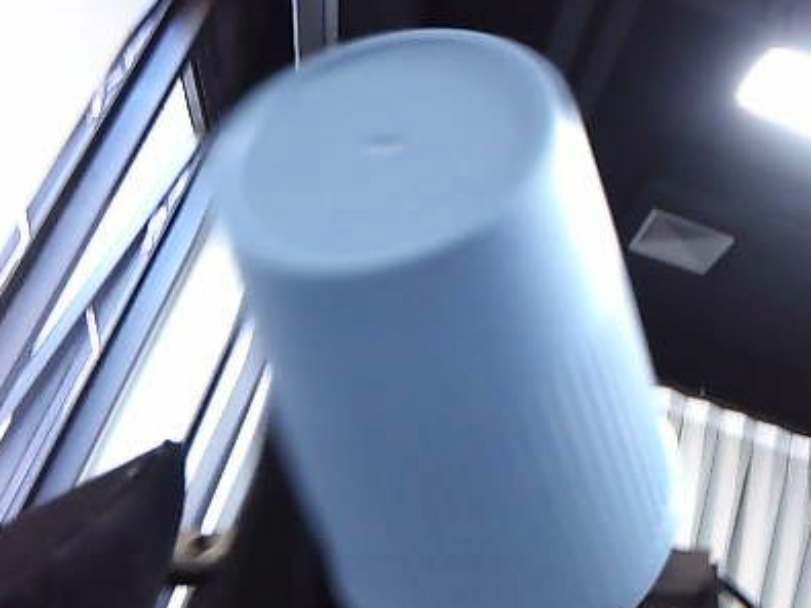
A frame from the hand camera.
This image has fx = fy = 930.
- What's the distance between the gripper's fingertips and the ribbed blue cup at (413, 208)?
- 0.043 metres
